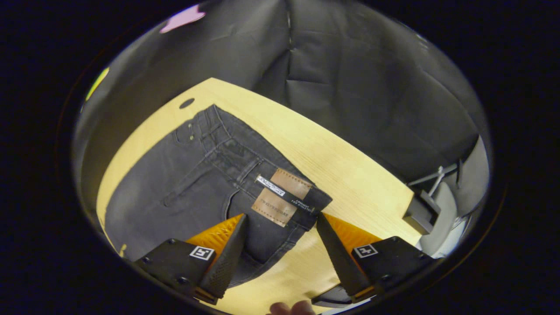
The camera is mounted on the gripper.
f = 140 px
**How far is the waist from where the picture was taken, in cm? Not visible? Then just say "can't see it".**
The waist sits 17.7 cm from the camera.

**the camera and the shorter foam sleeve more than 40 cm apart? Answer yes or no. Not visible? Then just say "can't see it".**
can't see it

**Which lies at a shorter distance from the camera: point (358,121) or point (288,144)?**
Between point (358,121) and point (288,144), the one closer to the camera is point (288,144).

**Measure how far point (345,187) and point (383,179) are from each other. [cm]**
distance from point (345,187) to point (383,179) is roughly 5.9 cm

